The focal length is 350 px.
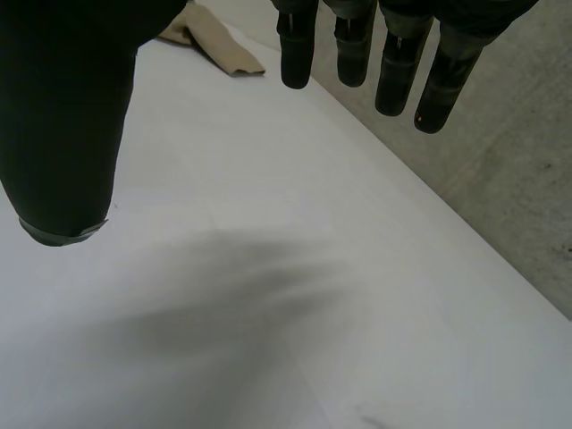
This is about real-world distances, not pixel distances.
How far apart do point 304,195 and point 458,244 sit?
11.33 inches

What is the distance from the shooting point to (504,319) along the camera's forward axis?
1.317 ft

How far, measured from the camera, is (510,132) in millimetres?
596

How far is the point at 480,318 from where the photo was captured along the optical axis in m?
0.370

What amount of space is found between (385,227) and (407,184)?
232 mm

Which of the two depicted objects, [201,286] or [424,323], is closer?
[201,286]

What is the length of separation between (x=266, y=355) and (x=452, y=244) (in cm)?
39.7

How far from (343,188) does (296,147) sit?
81 millimetres

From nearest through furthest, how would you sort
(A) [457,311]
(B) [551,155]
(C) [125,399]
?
(C) [125,399], (A) [457,311], (B) [551,155]

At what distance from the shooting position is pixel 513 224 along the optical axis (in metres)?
0.594

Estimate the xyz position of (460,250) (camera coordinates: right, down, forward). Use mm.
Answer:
(255, 56, 502)

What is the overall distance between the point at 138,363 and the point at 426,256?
0.351 meters

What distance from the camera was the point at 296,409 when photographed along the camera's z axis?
18.2cm

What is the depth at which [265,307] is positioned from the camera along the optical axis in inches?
8.78

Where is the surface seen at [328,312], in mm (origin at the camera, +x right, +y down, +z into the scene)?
(32, 72, 251)

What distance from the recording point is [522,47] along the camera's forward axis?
58.2 cm

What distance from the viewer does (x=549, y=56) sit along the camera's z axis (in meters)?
0.557

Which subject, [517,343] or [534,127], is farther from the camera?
[534,127]

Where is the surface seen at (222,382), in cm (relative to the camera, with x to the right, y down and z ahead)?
(-2.9, 8.4, 17.2)

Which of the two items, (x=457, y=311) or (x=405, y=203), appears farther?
(x=405, y=203)

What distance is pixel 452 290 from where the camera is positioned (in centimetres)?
38.3

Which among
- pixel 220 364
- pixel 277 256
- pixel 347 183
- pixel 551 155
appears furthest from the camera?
pixel 551 155

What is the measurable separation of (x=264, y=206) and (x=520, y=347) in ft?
1.025
